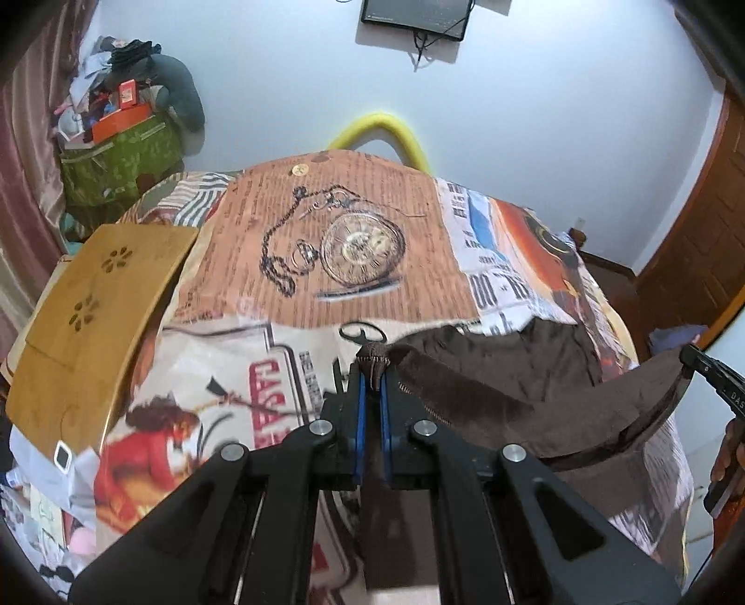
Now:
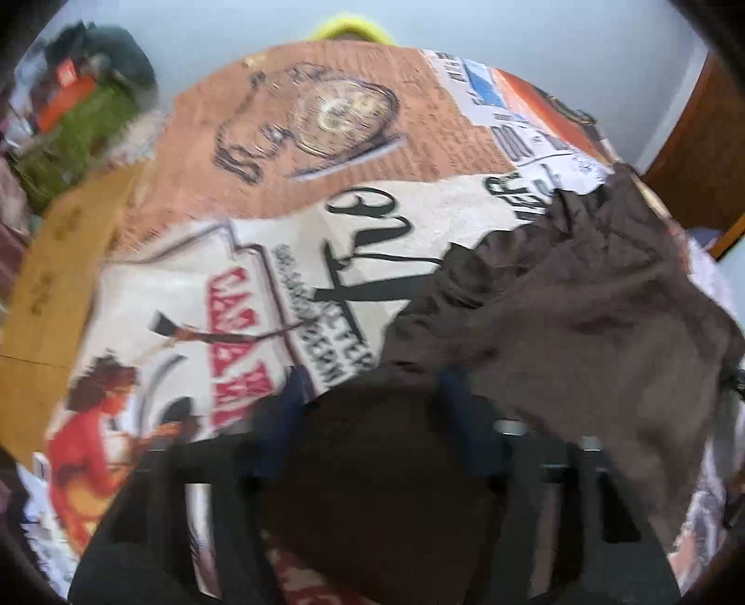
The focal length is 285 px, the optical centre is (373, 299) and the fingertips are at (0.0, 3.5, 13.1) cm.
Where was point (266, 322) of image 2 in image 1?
[290, 404]
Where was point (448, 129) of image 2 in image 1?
[437, 274]
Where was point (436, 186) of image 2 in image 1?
[416, 328]
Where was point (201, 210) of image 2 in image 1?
[247, 308]
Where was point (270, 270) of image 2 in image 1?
[296, 368]
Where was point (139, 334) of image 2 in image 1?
[197, 389]
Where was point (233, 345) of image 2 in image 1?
[268, 413]
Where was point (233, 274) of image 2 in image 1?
[269, 364]
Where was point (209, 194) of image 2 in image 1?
[254, 296]
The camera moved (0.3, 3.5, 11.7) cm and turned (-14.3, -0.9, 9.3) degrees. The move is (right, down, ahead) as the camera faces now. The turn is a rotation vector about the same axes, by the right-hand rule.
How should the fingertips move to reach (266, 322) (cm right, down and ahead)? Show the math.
Match in image 1: (290, 404)
Lens distortion: small
With the camera's turn undone = (290, 404) rotated by (14.3, 0.9, -9.3) degrees = (311, 339)
Shift in x = 311 - 266 = 45 px
Pixels from centre = 311 - 373 = -62 px
Depth = (focal length * move right - pixels from centre * move ahead) / shift = (285 * 0.3 - (-62) * 11.7) / 45 = (85.5 - (-725.4)) / 45 = 810.9 / 45 = 18.0 cm
Right of the camera ~ -7.1 cm
Down from the camera ~ 1.5 cm
From the fingertips = (right, down, depth) - fingertips = (-7.1, 1.5, 18.0) - (0.0, 3.5, 13.1) = (-7.1, -2.0, 4.9) cm
Between the fingers? no
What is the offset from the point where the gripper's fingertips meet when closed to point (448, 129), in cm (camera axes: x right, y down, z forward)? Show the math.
Match in image 1: (437, 274)
Lens distortion: too large to triangulate
Depth by eye ~ 25.3 cm
Right of the camera ~ 7.9 cm
Down from the camera ~ -17.8 cm
From the fingertips = (right, down, depth) - fingertips = (7.9, -17.8, 25.3) - (0.0, 3.5, 13.1) = (7.9, -21.3, 12.2) cm
Between the fingers? no
